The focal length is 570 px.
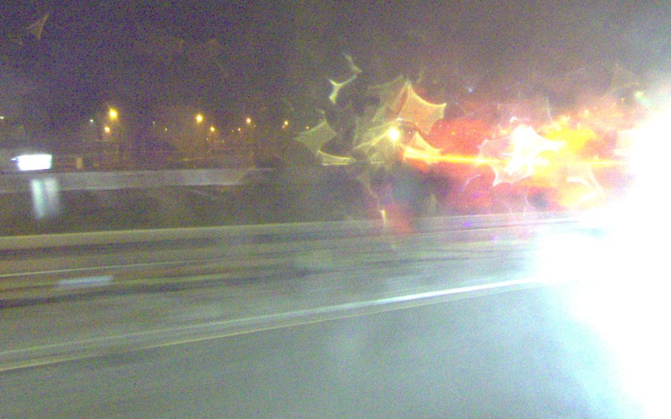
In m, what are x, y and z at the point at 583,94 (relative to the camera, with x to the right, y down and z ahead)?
(9.76, -4.40, 23.38)

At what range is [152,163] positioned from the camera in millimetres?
10063

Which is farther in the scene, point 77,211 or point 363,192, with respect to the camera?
point 363,192

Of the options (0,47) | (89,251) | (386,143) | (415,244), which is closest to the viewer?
(89,251)

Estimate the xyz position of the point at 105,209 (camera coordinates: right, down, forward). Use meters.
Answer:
(-3.79, 0.01, 9.16)

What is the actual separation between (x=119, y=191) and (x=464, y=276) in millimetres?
5835

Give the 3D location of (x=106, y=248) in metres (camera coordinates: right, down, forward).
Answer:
(-2.08, 0.34, 5.06)

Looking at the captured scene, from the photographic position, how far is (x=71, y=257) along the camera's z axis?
191 inches

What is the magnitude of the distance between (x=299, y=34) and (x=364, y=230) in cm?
255

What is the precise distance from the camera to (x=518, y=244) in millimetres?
10025

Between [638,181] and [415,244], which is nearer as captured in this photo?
[415,244]

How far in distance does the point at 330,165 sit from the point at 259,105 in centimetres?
589

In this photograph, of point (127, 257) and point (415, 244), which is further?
point (415, 244)

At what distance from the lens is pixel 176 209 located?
9855 millimetres

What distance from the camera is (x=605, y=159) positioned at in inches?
894

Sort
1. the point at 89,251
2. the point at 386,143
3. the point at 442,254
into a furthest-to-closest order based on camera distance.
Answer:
the point at 386,143, the point at 442,254, the point at 89,251

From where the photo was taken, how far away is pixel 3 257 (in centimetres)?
452

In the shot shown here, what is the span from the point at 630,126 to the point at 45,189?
2407 centimetres

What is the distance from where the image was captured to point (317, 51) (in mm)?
7147

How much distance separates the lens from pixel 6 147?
378 inches

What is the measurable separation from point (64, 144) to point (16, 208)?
1.48 m

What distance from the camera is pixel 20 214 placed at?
8.27m

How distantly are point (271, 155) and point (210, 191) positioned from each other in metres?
6.54
